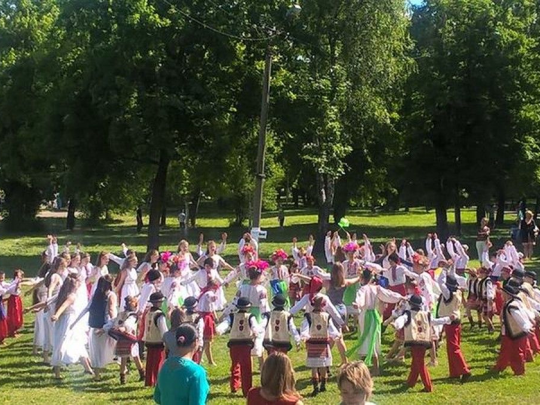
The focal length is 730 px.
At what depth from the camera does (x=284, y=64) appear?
32.4m

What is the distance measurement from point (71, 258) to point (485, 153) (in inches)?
1191

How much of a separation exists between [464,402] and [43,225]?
47.9 meters

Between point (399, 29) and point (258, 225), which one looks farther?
point (399, 29)

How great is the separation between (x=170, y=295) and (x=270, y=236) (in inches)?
1255

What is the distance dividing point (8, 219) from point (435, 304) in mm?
43765

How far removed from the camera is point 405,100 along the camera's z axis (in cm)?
4316

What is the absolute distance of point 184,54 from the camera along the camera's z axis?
3168 cm

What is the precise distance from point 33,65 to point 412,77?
2161cm

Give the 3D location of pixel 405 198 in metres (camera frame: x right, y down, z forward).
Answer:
(8.08, -0.21, 43.73)

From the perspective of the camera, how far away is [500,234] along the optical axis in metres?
43.7

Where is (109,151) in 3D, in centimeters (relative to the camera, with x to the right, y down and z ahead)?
(-708, -225, 3243)

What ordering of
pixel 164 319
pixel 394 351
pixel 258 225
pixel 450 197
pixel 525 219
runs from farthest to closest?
pixel 450 197 > pixel 525 219 > pixel 258 225 > pixel 394 351 > pixel 164 319

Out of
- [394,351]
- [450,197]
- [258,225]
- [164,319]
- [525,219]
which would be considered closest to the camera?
[164,319]

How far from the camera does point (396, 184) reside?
43230 mm

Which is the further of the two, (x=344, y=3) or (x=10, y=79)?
(x=10, y=79)

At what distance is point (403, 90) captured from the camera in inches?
1645

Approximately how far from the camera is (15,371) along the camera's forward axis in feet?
42.2

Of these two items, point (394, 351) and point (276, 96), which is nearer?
point (394, 351)

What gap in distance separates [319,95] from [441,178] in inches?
512

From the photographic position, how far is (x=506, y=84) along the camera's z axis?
40347 millimetres

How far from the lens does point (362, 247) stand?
66.9ft

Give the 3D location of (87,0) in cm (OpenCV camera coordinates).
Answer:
(-795, -879, 3190)
